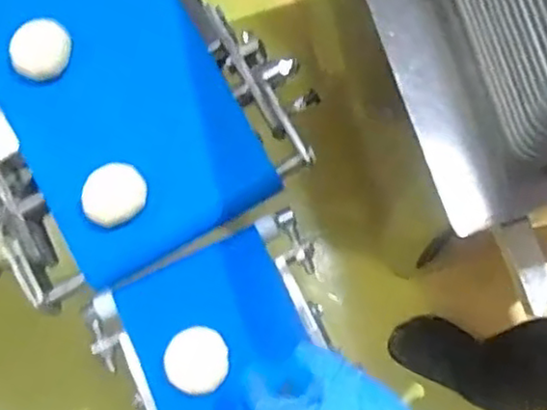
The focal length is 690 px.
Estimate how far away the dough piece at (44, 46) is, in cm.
65.1
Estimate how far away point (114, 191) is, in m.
0.607
